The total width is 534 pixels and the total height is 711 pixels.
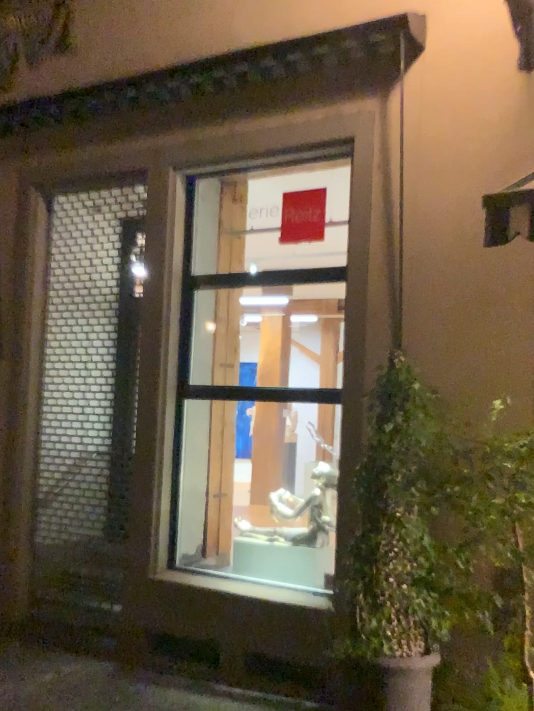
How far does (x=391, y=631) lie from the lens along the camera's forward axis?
440 centimetres

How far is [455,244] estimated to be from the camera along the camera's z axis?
500 centimetres

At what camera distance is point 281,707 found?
486 centimetres

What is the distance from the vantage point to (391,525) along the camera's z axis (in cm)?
441

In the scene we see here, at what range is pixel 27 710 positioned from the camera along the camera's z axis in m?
4.92

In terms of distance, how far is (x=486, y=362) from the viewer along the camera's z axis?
15.8 ft

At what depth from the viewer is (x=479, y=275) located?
15.9ft

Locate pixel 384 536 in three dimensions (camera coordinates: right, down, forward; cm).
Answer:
(65, 101, 449)

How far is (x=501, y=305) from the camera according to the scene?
4.74 metres

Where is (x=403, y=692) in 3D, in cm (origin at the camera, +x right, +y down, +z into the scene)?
(72, 178, 424)

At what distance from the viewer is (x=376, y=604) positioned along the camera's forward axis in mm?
4480
